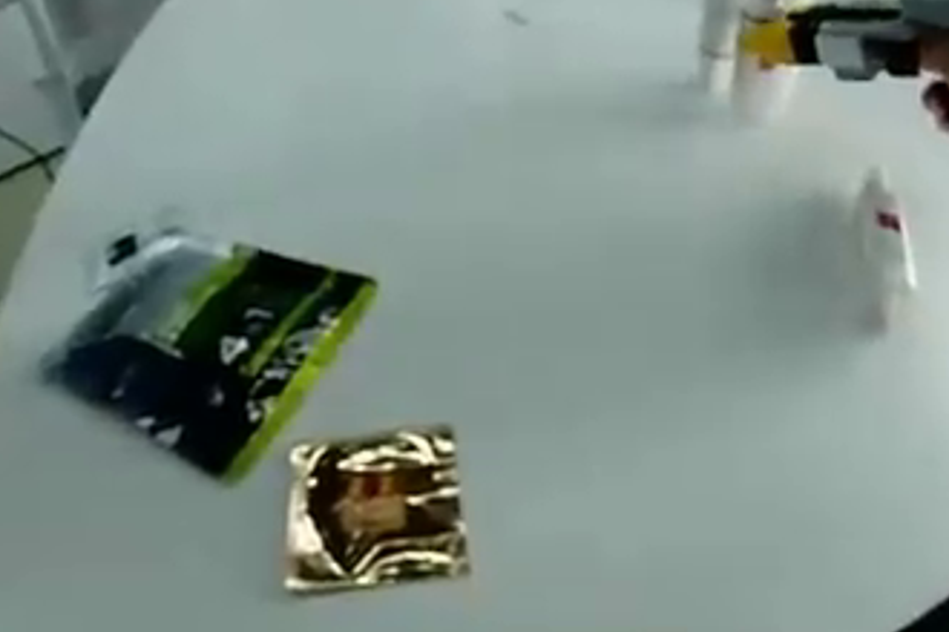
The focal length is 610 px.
Is the gold foil packet near <378, 512>'s width under 10 cm?
yes

What's farther from the viewpoint: the gold foil packet near <378, 512> or the green-and-black packet near <219, 346>? Use a full sentence.
Of the gold foil packet near <378, 512> and the green-and-black packet near <219, 346>, the one sitting further away is the green-and-black packet.

Could you estimate how far the white table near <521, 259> is from the camera? Tell me briefly.
The white table is at a depth of 29.1 cm.

